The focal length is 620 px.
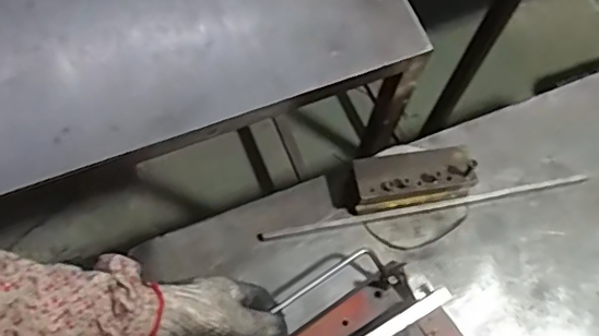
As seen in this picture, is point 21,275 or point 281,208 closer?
point 21,275

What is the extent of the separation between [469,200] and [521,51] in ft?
3.177

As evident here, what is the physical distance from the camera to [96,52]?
1.772 feet

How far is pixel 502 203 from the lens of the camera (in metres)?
0.651

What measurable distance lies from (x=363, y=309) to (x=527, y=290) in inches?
6.69

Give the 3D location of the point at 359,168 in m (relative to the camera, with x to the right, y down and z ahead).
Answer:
(0.058, 0.001, 0.601)

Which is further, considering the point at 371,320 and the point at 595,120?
the point at 595,120

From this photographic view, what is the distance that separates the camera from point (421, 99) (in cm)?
151.4

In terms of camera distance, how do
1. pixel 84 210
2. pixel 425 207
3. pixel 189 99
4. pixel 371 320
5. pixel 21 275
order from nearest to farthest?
pixel 21 275
pixel 189 99
pixel 371 320
pixel 425 207
pixel 84 210

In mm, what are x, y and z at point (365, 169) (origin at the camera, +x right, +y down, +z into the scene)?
(64, 2, 603)

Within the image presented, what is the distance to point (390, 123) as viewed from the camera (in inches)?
27.09

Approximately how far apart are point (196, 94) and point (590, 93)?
0.449m

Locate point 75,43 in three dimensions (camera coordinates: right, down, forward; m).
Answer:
(-0.197, -0.110, 0.545)

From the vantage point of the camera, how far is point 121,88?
20.73 inches

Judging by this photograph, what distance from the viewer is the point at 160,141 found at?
51.0 centimetres

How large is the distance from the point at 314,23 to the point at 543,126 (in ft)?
0.986

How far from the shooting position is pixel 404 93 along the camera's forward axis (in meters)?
0.634

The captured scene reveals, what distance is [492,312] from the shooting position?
1.986 feet

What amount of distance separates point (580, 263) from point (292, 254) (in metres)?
0.295

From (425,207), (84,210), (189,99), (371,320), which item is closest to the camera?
(189,99)

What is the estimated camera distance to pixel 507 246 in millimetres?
633

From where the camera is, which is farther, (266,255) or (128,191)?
(128,191)

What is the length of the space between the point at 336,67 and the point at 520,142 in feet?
0.855
